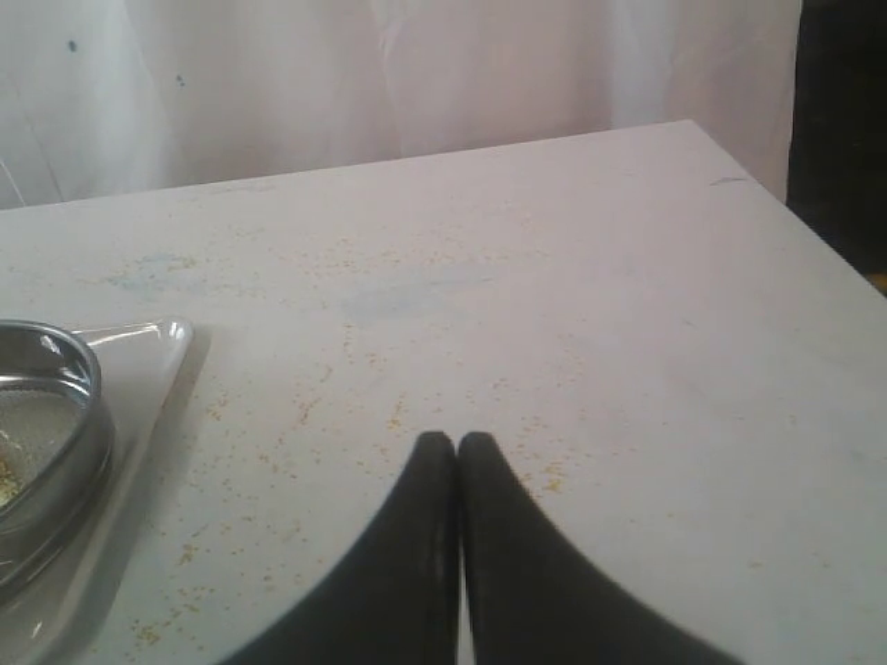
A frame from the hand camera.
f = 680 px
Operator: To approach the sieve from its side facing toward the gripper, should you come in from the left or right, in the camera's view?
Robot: right
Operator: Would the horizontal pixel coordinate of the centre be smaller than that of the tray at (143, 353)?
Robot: no
